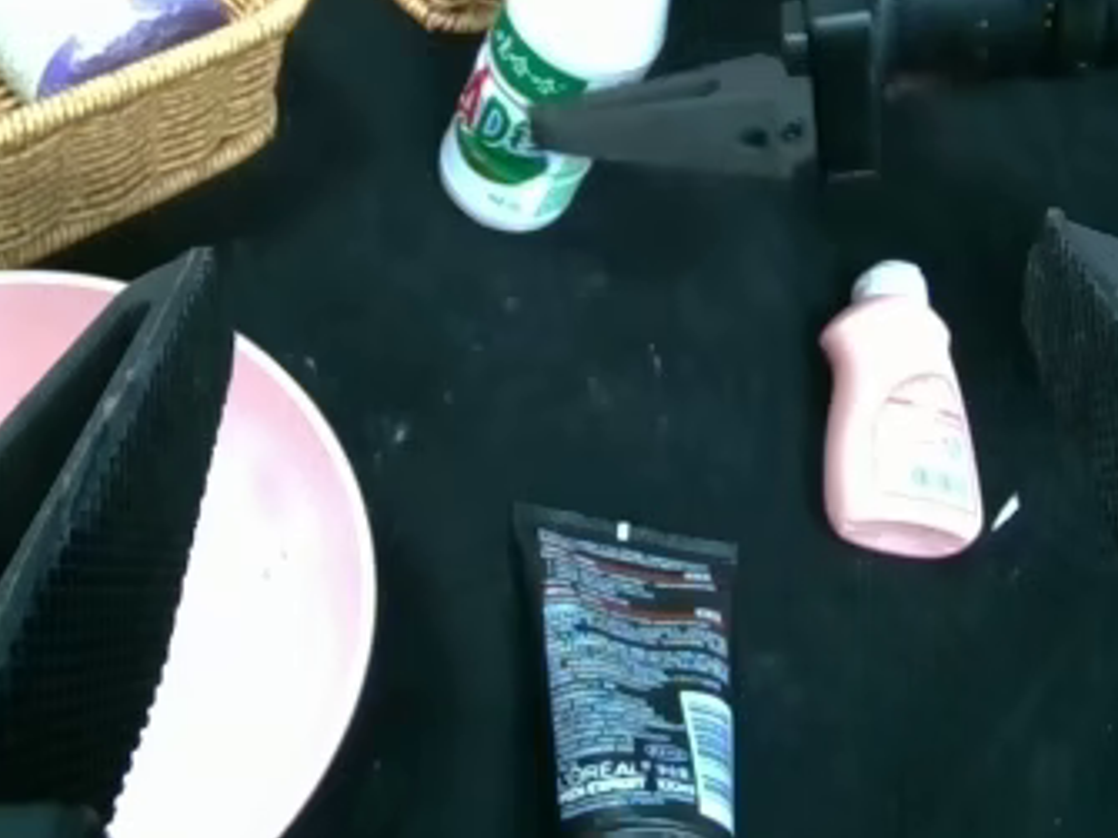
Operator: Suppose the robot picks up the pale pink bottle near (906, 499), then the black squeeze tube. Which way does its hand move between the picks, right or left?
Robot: left
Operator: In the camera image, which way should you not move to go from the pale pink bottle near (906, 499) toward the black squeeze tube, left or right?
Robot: right
